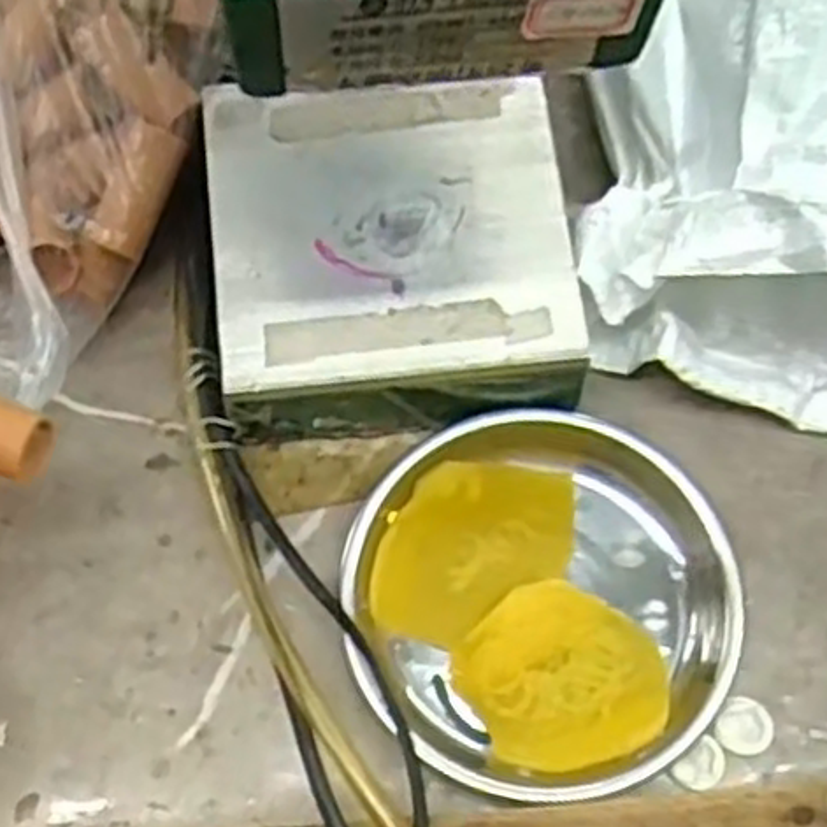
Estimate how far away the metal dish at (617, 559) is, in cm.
39.3
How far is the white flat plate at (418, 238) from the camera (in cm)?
41.2
